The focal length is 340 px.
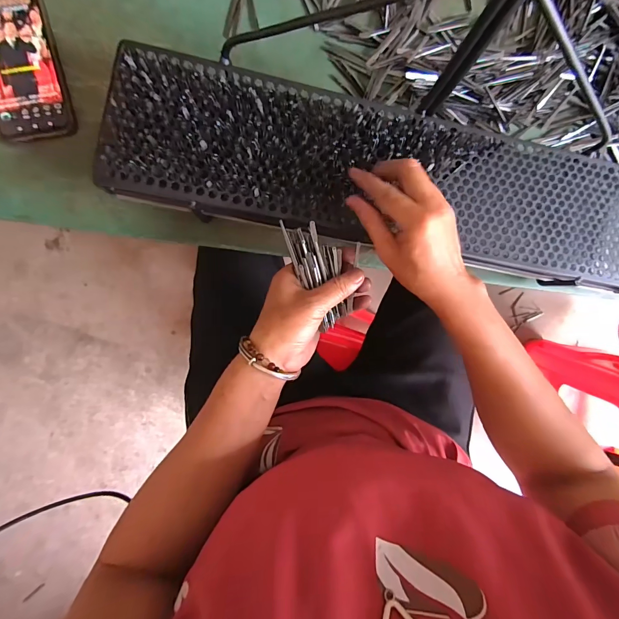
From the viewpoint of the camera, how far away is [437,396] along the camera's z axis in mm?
449

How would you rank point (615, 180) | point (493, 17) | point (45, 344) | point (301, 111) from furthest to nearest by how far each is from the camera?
point (45, 344), point (615, 180), point (301, 111), point (493, 17)

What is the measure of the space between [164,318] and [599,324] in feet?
4.469

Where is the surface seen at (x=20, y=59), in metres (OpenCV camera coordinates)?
(-0.312, -0.277, 0.378)

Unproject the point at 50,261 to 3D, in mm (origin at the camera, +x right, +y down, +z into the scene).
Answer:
(-710, -144, 1006)

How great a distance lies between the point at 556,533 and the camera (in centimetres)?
23.1

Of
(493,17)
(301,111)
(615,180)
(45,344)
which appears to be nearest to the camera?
(493,17)

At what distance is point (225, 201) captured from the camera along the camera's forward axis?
1.104ft

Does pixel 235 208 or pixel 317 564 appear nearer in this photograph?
pixel 317 564

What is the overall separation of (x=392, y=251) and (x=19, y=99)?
17.12 inches

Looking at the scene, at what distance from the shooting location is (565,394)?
108.4 centimetres

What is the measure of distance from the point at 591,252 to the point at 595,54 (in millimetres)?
296

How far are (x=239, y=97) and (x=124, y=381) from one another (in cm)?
91.8

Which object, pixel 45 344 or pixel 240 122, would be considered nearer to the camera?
pixel 240 122

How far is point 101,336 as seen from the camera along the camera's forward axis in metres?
1.022

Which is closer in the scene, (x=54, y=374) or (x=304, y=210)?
(x=304, y=210)

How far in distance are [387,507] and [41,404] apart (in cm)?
114.6

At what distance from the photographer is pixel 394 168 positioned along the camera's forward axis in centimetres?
26.9

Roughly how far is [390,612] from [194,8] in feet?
1.957

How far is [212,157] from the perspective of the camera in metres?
0.326

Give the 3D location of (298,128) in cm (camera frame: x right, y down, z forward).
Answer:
(-0.8, -18.1, 32.3)

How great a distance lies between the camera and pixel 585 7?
0.381m

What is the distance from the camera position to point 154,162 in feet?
1.066
